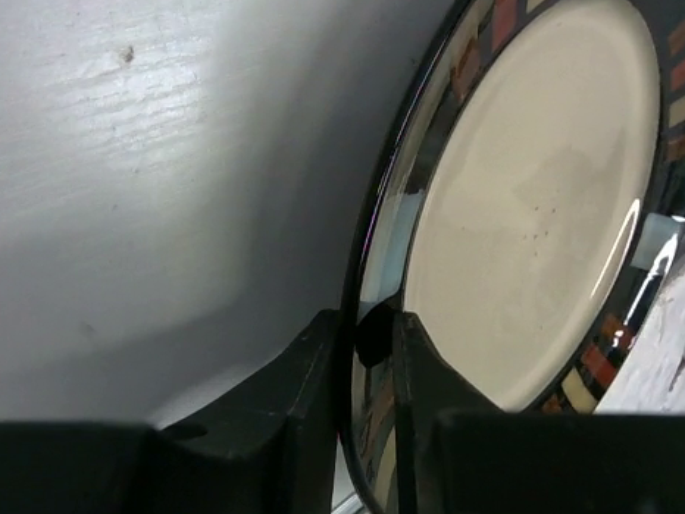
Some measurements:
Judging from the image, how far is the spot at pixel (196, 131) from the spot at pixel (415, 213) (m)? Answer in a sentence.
The 3D distance between the spot at pixel (196, 131) and the spot at pixel (415, 213) comes to 0.051 metres.
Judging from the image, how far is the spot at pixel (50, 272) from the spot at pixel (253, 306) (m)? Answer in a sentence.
The 3D distance between the spot at pixel (50, 272) and the spot at pixel (253, 306) comes to 0.048 metres.
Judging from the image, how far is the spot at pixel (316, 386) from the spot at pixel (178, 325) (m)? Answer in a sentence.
The 3D distance between the spot at pixel (316, 386) and the spot at pixel (178, 325) comes to 0.052 metres.
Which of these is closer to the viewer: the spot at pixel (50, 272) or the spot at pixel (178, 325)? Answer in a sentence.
Out of the spot at pixel (50, 272) and the spot at pixel (178, 325), closest to the camera is the spot at pixel (50, 272).
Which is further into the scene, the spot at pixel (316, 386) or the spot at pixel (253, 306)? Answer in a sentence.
Of the spot at pixel (316, 386) and the spot at pixel (253, 306), the one with the larger depth is the spot at pixel (253, 306).
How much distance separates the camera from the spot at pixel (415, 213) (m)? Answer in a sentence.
The spot at pixel (415, 213) lies at roughly 0.133 metres from the camera.
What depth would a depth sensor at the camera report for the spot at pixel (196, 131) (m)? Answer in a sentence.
In this image, the depth of the spot at pixel (196, 131) is roughly 0.122 metres.
